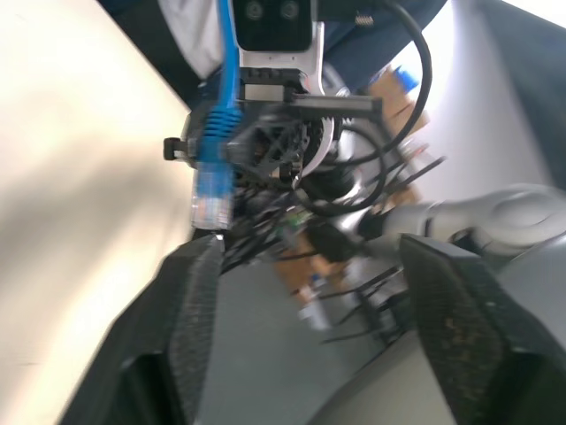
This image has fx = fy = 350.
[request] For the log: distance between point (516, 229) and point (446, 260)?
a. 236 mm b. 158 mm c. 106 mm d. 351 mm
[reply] a. 236 mm
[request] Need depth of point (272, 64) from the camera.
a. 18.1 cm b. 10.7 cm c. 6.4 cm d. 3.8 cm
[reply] a. 18.1 cm
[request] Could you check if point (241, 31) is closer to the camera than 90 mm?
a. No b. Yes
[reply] a. No
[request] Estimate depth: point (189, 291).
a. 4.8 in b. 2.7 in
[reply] b. 2.7 in
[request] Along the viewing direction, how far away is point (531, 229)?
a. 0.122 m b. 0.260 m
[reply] b. 0.260 m
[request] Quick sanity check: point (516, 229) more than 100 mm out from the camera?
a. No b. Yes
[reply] b. Yes
